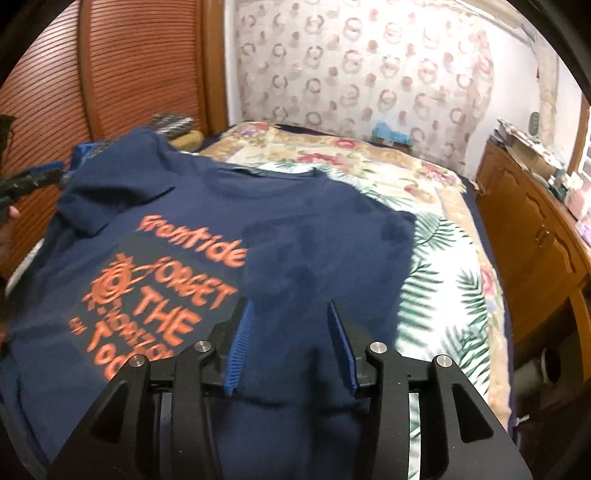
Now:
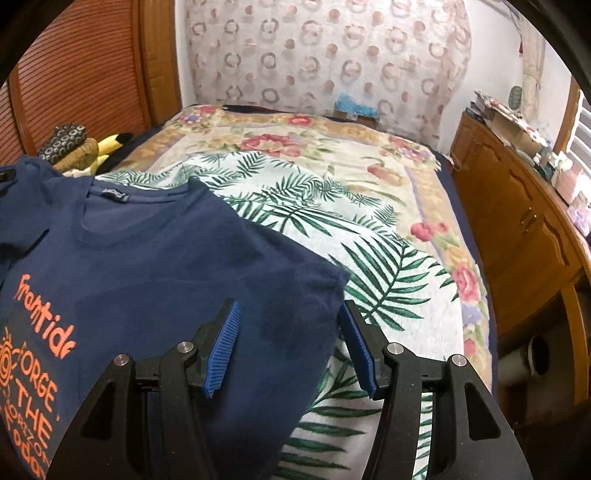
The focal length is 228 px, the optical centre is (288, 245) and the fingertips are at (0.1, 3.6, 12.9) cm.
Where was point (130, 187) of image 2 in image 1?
[258, 169]
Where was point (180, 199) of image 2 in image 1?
[311, 179]
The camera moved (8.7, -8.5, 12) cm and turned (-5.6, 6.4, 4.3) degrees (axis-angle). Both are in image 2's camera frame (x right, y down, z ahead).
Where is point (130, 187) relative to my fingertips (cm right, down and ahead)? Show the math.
Same point in image 1: (258, 169)
Lens distortion: too large to triangulate
Estimated depth ≈ 21.0 cm
Right of the camera ≈ -18.1 cm
Down from the camera ≈ -6.6 cm
Offset = (right, down, depth) - fingertips = (-18.1, -6.6, 21.0) - (0.1, 3.6, 12.9) = (-18.2, -10.2, 8.1) cm
Would the fingertips close on that exact spot? no
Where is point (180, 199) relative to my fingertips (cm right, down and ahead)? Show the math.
Same point in image 1: (311, 179)
Lens distortion: too large to triangulate
Estimated depth ≈ 18.9 cm
Right of the camera ≈ -9.9 cm
Down from the camera ≈ -4.2 cm
Offset = (right, down, depth) - fingertips = (-9.9, -4.2, 18.9) - (0.1, 3.6, 12.9) = (-10.0, -7.8, 6.0) cm
Would the fingertips close on that exact spot? no
